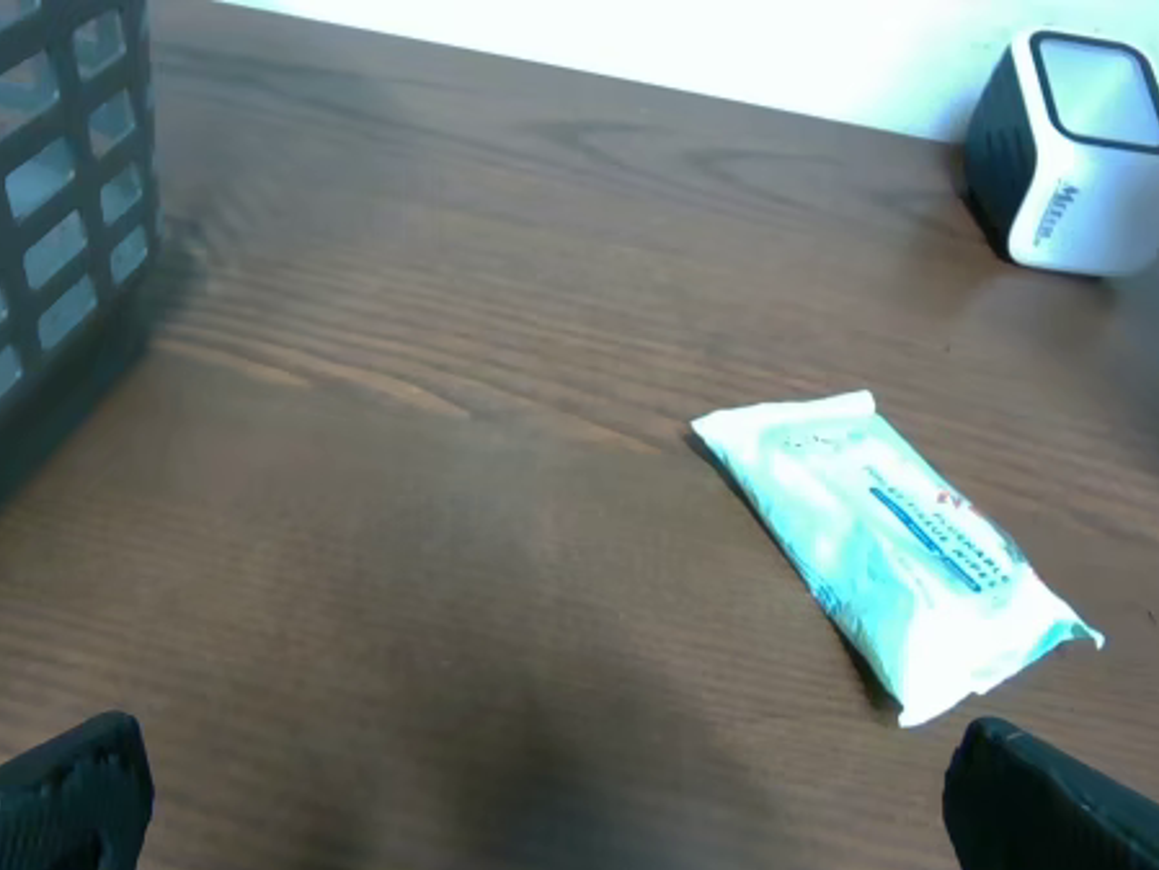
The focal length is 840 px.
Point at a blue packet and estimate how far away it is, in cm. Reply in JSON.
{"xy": [935, 597], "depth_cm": 24.7}
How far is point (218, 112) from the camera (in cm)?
44.9
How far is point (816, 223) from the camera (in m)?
0.458
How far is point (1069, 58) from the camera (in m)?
0.453
